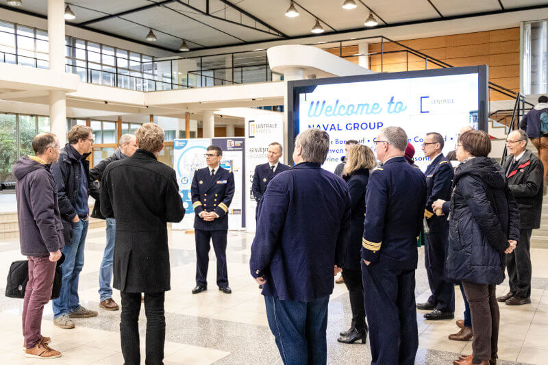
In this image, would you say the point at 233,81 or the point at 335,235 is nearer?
the point at 335,235

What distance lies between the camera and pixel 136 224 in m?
3.05

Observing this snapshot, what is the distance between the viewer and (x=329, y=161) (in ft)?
23.1

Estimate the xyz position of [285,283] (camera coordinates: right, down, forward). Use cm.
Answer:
(6, 51, 254)

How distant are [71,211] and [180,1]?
13.8 meters

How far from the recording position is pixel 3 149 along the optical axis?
19.4m

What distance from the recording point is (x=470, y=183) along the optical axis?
317 cm

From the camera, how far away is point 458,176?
325 cm

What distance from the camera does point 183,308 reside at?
4.94 m

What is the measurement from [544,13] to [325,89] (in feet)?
42.3

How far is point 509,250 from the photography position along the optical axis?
327 centimetres

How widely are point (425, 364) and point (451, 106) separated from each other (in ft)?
12.5

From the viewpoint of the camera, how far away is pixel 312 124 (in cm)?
704

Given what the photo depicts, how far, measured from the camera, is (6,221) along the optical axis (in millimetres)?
11023

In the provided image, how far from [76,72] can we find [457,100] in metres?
17.1

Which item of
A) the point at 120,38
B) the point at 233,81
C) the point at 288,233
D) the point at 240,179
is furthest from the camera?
the point at 120,38

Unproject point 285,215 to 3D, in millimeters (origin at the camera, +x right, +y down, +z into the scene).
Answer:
(57, 167, 2549)

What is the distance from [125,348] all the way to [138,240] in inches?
27.2

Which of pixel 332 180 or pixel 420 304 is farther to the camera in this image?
pixel 420 304

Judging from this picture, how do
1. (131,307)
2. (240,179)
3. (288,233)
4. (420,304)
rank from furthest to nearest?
(240,179), (420,304), (131,307), (288,233)

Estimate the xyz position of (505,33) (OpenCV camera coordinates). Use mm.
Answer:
(8042, -5179, 17422)

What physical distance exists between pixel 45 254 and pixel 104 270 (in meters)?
1.31

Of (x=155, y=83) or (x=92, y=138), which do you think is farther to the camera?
(x=155, y=83)
